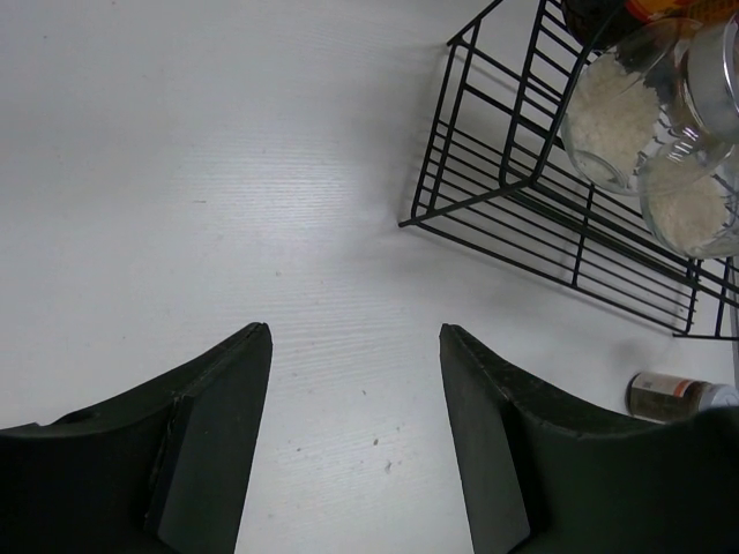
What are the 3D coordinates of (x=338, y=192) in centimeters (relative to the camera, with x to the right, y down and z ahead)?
(-3.0, -8.0, 39.7)

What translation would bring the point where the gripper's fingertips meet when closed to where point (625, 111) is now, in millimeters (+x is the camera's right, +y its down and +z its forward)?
(156, -119, 116)

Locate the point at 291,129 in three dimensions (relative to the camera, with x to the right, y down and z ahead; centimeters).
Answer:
(-6.9, -13.0, 38.1)

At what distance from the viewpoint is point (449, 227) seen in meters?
0.444

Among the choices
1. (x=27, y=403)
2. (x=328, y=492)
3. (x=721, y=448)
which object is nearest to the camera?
(x=721, y=448)

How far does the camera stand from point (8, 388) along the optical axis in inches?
11.71

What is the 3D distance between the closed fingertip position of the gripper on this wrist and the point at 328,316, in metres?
0.244

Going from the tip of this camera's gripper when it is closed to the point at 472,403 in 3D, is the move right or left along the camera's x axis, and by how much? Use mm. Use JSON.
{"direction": "right", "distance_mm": 29}

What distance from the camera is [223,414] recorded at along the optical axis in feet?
0.328

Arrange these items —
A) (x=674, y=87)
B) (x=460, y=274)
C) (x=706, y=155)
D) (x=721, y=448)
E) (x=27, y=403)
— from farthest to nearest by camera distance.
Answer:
(x=460, y=274) > (x=27, y=403) > (x=706, y=155) > (x=674, y=87) > (x=721, y=448)

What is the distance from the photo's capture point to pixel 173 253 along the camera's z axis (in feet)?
1.119

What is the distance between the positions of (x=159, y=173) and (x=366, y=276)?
0.186 metres

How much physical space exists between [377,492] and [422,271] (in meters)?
0.206

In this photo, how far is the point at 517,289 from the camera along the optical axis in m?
0.479

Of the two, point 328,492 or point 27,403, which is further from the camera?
point 328,492

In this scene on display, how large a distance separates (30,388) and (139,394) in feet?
0.945

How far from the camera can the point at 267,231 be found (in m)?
0.371

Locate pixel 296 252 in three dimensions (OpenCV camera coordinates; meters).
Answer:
(-0.064, -0.026, 0.381)

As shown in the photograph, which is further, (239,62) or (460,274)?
(460,274)

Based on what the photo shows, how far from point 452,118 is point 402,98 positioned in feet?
0.183

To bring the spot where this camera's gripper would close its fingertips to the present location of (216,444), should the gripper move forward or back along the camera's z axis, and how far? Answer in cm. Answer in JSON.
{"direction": "back", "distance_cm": 5.3}

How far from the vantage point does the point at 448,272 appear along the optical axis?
44.3 cm

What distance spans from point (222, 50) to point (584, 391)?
504 millimetres

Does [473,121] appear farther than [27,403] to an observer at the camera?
Yes

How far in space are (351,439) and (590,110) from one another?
0.313 m

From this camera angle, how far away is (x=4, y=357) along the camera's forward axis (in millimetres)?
297

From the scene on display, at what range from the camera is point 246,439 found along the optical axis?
0.389 ft
